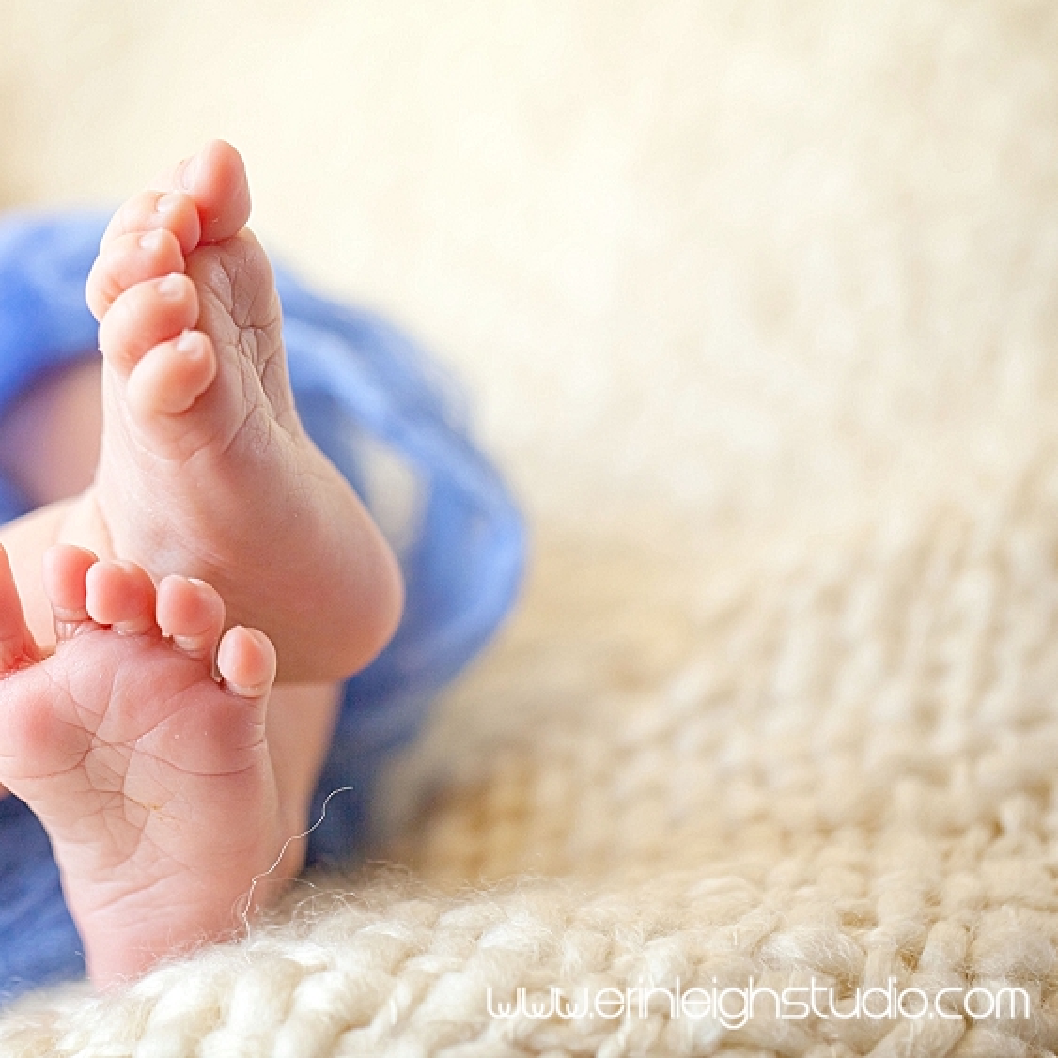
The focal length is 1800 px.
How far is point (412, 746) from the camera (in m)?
0.322
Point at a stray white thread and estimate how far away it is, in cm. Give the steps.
Pixel: (282, 855)
Edges: (241, 921), (346, 784)
Size in the image = sqrt((346 - 241)**2 + (921 - 784)**2) = 173 px
Physical size ~ 2.3 cm
Distance = focal length * physical size / size in the image = 1800 * 2.3 / 173 = 23.9 cm
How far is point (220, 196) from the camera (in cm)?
22.0
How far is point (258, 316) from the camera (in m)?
0.227
